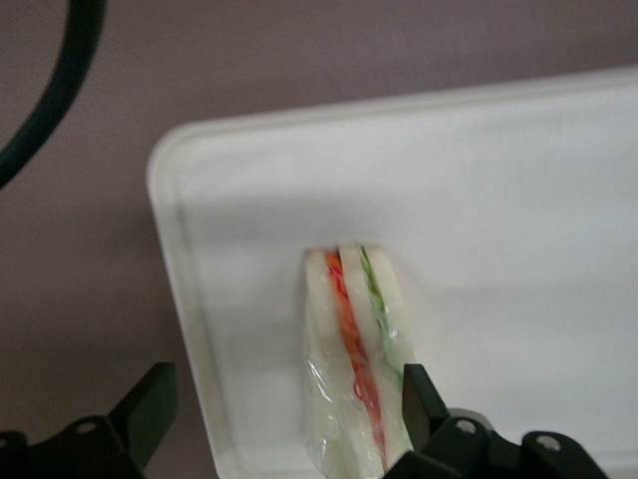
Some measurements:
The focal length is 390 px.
<question>Is the surface at (x=76, y=142) less than 10 centimeters out from the lens?</question>
<answer>Nope</answer>
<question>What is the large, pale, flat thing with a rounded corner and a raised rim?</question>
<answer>It is a white tray.</answer>
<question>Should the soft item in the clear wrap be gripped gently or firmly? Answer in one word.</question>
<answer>Gently</answer>
<question>what is distance of the surface at (x=585, y=106) to the camera
A rough figure will do.</question>
<answer>21 centimeters</answer>
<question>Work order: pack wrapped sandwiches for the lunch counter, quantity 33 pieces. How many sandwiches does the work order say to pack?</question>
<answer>The work order says to pack 33 pieces.</answer>
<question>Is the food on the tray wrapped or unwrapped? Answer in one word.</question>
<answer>Wrapped</answer>
